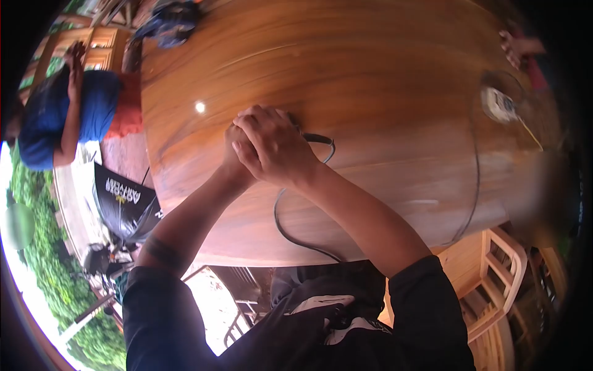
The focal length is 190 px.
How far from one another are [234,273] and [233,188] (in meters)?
1.29

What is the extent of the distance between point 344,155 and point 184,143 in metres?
0.41

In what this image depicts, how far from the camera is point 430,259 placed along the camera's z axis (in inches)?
7.83

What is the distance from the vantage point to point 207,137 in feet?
1.45

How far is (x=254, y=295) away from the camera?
1.20 m

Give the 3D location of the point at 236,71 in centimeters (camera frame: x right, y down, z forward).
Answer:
(-12.7, -28.6, 36.8)

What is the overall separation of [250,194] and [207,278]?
107.2 cm

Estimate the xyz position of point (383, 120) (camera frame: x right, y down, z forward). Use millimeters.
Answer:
(198, -155, 350)

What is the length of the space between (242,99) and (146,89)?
0.39 metres

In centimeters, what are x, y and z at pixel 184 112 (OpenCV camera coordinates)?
(-28.7, -21.9, 42.3)

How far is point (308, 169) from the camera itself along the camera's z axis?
0.25 meters

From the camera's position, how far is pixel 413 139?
0.34 metres

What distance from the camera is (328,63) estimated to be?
330 mm

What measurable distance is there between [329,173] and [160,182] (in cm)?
52.1

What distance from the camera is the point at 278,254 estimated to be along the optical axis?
0.48m

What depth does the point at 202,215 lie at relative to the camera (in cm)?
23.9

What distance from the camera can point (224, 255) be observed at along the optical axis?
0.52 meters
